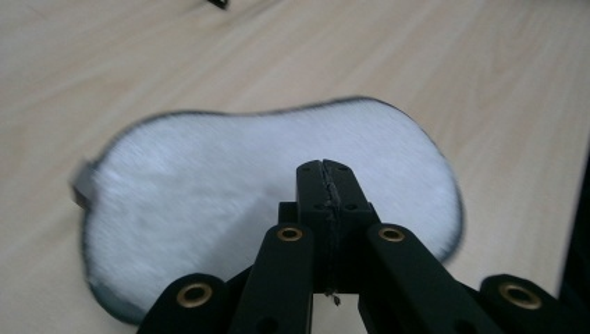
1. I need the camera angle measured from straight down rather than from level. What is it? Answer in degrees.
approximately 30 deg
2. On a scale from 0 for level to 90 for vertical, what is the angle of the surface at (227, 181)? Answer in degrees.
approximately 2 deg
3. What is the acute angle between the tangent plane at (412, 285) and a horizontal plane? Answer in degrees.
approximately 46 deg
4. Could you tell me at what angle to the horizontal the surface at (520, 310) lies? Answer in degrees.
approximately 48 deg
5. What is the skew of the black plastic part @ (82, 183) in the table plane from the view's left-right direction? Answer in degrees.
approximately 71 deg
